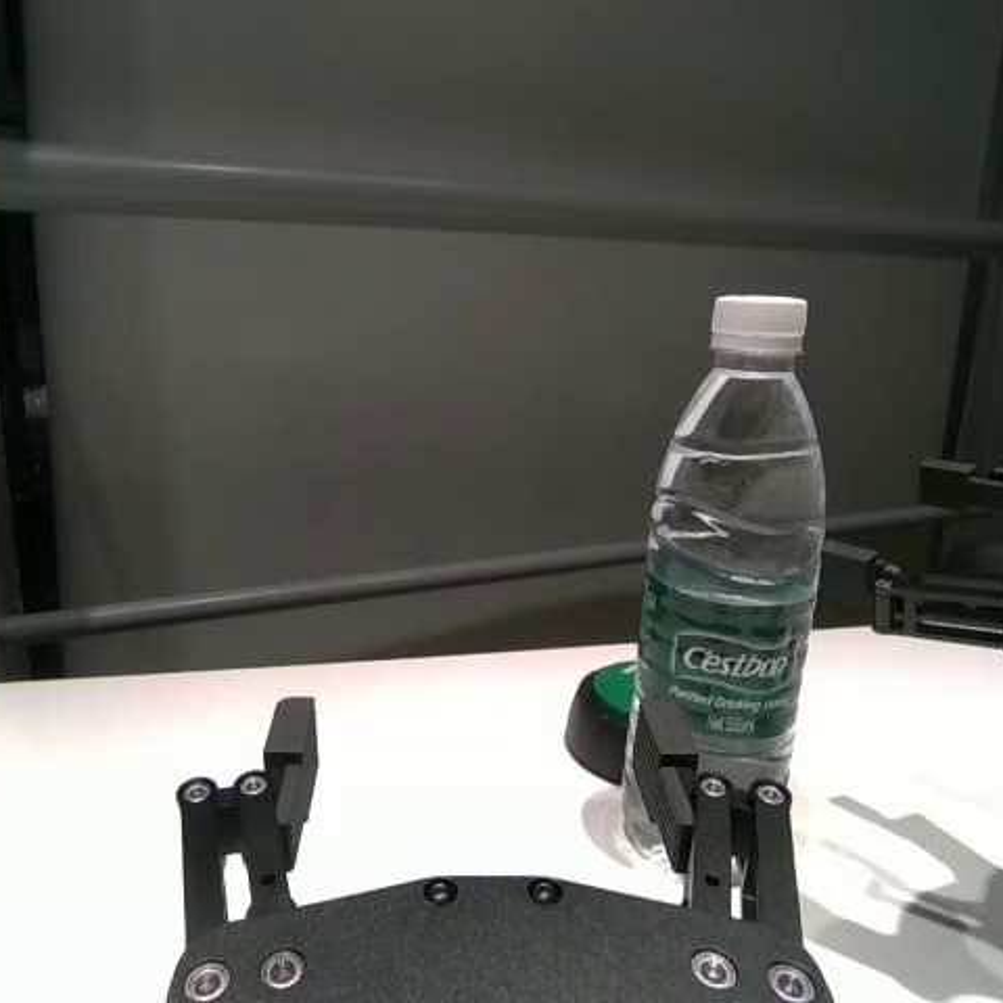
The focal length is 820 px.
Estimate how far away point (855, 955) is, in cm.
28.9
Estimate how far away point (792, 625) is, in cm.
29.6
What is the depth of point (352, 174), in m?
0.663
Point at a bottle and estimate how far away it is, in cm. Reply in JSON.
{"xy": [740, 496], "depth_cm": 28.7}
